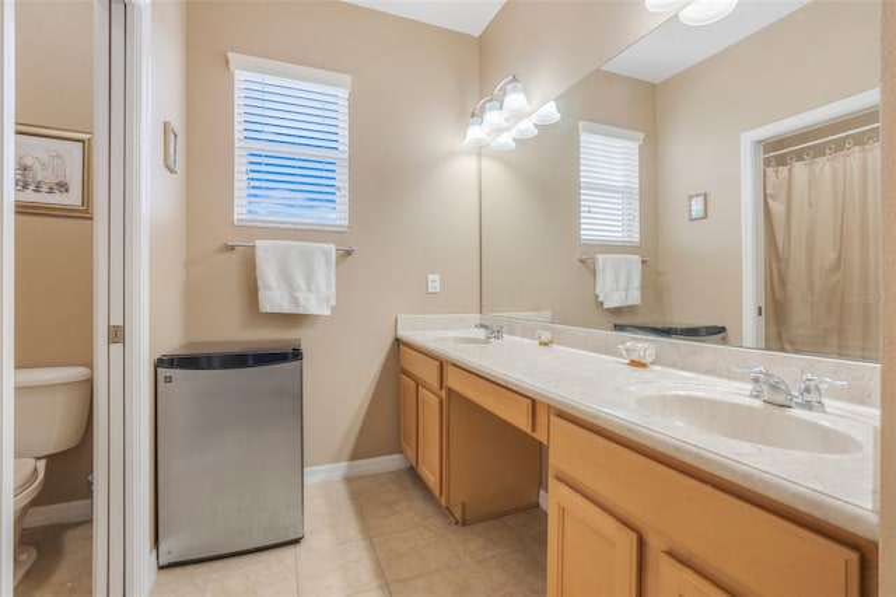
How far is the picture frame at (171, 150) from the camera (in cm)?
168.8
